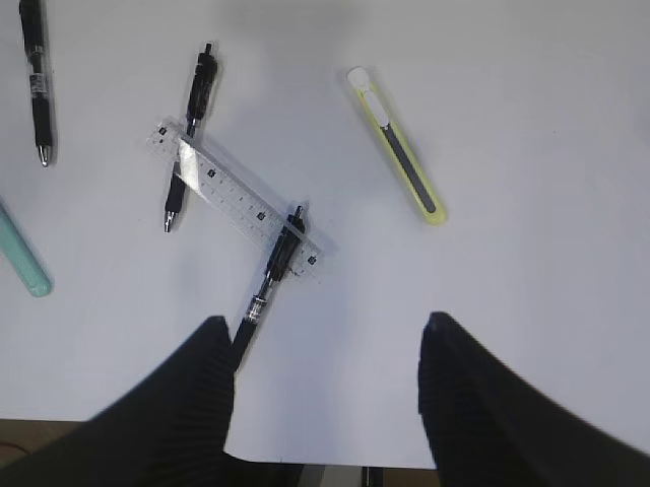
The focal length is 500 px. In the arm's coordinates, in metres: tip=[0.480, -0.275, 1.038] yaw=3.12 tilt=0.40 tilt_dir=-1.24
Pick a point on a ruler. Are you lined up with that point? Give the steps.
Ruler: at (206, 172)
Going straight down, the gripper lands at: (364, 242)
Error right in the image ≈ -0.117 m
Error up in the image ≈ 0.052 m
Image right, in the arm's axes = (cos(yaw), sin(yaw)) = (cos(3.12), sin(3.12)) = (-1.000, 0.022)
Image up, in the arm's axes = (-sin(yaw), cos(yaw)) = (-0.022, -1.000)
Move = error right × image right + error up × image up = -0.117 × (-1.000, 0.022) + 0.052 × (-0.022, -1.000) = (0.116, -0.055) m
Target = tip + move = (0.480, -0.275) + (0.116, -0.055) = (0.596, -0.330) m
Distance to move = √(0.116² + (-0.055)²) = 0.128 m
Lined up (within 0.02 m)? 0.128 ≥ 0.02, so no
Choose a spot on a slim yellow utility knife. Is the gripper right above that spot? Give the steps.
Slim yellow utility knife: at (396, 144)
Going straight down, the gripper lands at: (364, 242)
Error right in the image ≈ 0.023 m
Error up in the image ≈ 0.072 m
Image right, in the arm's axes = (cos(yaw), sin(yaw)) = (cos(3.12), sin(3.12)) = (-1.000, 0.022)
Image up, in the arm's axes = (-sin(yaw), cos(yaw)) = (-0.022, -1.000)
Move = error right × image right + error up × image up = 0.023 × (-1.000, 0.022) + 0.072 × (-0.022, -1.000) = (-0.025, -0.071) m
Target = tip + move = (0.480, -0.275) + (-0.025, -0.071) = (0.455, -0.346) m
Distance to move = √((-0.025)² + (-0.071)²) = 0.075 m
Lined up (within 0.02 m)? 0.075 ≥ 0.02, so no
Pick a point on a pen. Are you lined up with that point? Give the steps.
Pen: at (37, 81)
Going straight down, the gripper lands at: (364, 242)
Error right in the image ≈ -0.257 m
Error up in the image ≈ 0.125 m
Image right, in the arm's axes = (cos(yaw), sin(yaw)) = (cos(3.12), sin(3.12)) = (-1.000, 0.022)
Image up, in the arm's axes = (-sin(yaw), cos(yaw)) = (-0.022, -1.000)
Move = error right × image right + error up × image up = -0.257 × (-1.000, 0.022) + 0.125 × (-0.022, -1.000) = (0.254, -0.131) m
Target = tip + move = (0.480, -0.275) + (0.254, -0.131) = (0.734, -0.406) m
Distance to move = √(0.254² + (-0.131)²) = 0.286 m
Lined up (within 0.02 m)? 0.286 ≥ 0.02, so no
